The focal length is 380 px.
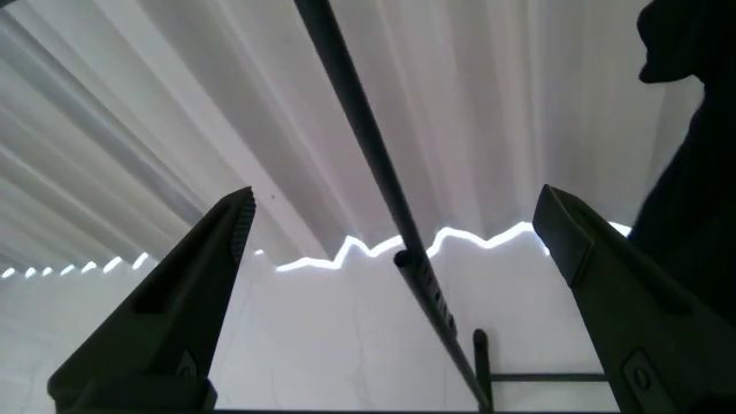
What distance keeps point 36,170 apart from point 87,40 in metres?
0.719

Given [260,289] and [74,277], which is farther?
[74,277]

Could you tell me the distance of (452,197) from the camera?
1138 millimetres

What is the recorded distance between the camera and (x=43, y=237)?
1.710m

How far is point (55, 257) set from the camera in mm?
1842

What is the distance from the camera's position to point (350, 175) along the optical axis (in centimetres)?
111.7

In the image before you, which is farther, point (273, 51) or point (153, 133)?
point (153, 133)

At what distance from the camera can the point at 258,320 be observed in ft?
4.496

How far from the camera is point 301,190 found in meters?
1.200

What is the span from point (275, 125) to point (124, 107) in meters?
0.430

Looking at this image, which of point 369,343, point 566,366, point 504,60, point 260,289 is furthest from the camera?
point 260,289

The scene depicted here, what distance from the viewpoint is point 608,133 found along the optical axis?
0.884 metres

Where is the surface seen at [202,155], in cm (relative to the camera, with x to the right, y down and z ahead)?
(-49.7, -16.5, 113.5)

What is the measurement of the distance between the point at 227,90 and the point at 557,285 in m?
1.059

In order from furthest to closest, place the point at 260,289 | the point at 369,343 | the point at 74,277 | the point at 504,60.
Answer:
the point at 74,277
the point at 260,289
the point at 369,343
the point at 504,60

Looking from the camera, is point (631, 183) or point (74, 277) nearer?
point (631, 183)

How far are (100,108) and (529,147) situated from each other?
1.193m

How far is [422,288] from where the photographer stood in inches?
17.95

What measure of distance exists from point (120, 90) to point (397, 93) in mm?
735

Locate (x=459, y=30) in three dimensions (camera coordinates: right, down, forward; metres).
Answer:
(0.187, -0.359, 0.741)

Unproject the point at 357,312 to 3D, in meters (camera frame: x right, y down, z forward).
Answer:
(-0.029, 0.344, 1.250)

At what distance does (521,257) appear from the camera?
3.850ft

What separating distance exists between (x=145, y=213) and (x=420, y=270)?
136.5 centimetres
